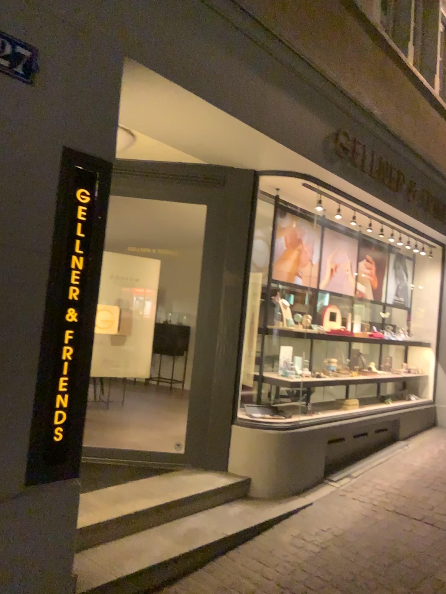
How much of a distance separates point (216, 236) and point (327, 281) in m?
1.46

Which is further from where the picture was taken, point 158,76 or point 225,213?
point 225,213

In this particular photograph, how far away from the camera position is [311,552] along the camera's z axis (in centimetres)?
300

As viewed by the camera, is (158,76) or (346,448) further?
(346,448)

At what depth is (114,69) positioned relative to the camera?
230cm

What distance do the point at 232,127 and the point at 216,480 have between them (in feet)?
7.78

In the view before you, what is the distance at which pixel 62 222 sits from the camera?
2.12 metres

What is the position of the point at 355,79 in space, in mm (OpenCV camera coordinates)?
(1103, -1754, 4125)

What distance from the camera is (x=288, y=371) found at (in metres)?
4.38

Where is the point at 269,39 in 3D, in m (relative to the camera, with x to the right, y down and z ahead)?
(0.30, -1.60, 3.16)

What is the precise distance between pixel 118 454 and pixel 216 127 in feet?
8.27

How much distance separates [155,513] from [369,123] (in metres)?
3.47

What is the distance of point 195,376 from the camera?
151 inches

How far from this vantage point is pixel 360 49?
13.9 feet

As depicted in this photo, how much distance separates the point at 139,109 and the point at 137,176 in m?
1.03

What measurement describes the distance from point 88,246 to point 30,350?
521 millimetres

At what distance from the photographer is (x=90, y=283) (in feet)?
7.33

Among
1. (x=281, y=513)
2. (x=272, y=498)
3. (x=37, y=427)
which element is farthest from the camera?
(x=272, y=498)

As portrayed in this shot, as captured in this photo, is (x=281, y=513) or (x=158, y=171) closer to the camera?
(x=281, y=513)

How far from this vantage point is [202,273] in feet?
13.0

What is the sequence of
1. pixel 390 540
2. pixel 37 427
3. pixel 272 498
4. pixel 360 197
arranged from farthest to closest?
pixel 360 197, pixel 272 498, pixel 390 540, pixel 37 427

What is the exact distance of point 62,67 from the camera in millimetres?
2104

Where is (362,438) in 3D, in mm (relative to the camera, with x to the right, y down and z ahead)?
(1339, 1415, 4758)
